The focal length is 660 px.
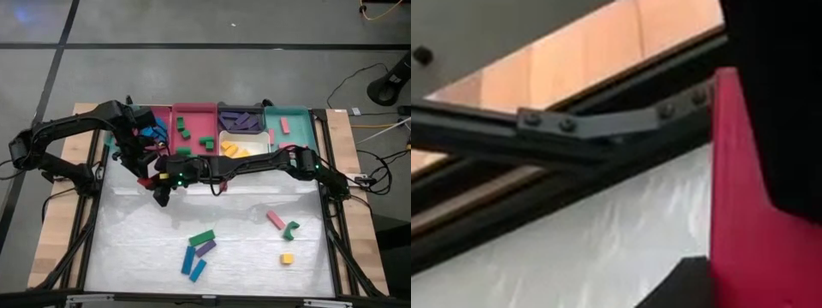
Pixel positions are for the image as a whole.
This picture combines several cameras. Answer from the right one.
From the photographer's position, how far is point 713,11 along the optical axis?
45.7 cm

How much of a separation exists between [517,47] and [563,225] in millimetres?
1629

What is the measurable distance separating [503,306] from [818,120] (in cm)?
33.4

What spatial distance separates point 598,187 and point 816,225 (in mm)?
310

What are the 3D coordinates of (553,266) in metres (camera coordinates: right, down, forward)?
(-0.034, 0.065, 0.387)

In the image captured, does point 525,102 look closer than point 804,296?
No

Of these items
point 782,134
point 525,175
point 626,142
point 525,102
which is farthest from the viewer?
point 525,102

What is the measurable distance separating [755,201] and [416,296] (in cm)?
37.5

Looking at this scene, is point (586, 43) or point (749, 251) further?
point (586, 43)

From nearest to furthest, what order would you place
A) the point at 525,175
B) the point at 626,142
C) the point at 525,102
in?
the point at 626,142
the point at 525,175
the point at 525,102

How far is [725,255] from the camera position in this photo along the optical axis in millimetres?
100

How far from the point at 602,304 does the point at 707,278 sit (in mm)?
263

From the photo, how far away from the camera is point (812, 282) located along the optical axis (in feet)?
0.310

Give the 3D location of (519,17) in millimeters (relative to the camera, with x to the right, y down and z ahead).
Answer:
(-282, -414, 2098)

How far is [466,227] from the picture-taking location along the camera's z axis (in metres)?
0.430

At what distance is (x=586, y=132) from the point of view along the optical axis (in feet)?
1.231

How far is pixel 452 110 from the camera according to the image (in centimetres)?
38.1

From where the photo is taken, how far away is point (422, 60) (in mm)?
2238

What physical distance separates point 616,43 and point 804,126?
1.386ft

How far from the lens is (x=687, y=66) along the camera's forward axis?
16.03 inches

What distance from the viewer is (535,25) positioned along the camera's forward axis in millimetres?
2011

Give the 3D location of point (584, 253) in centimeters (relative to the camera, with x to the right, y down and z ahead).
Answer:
(-1.7, 5.7, 38.0)

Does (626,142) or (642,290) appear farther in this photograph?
(626,142)
